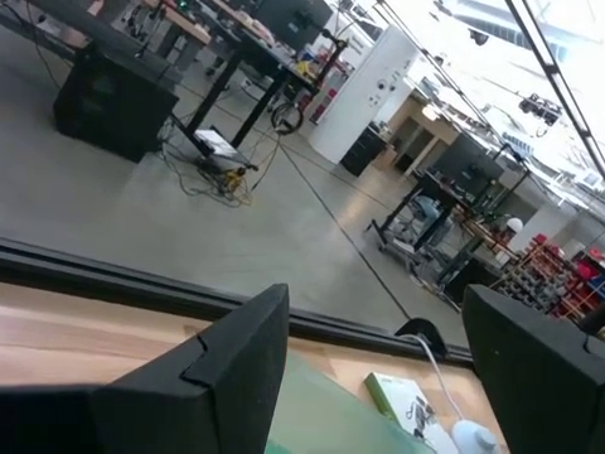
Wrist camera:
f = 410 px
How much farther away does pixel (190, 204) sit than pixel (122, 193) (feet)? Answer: Pixel (190, 204) sits 1.3ft further back.
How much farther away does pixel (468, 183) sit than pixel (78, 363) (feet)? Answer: Pixel (468, 183) sits 12.0ft further back.
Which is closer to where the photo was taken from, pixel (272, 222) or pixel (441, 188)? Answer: It's pixel (272, 222).
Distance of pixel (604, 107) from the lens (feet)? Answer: It's roughly 12.1ft from the lens.
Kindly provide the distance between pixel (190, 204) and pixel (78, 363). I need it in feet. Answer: Roughly 8.1ft in a straight line.
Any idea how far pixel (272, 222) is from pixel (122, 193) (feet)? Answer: Close to 4.0ft.
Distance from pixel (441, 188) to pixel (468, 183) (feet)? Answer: approx 0.9ft
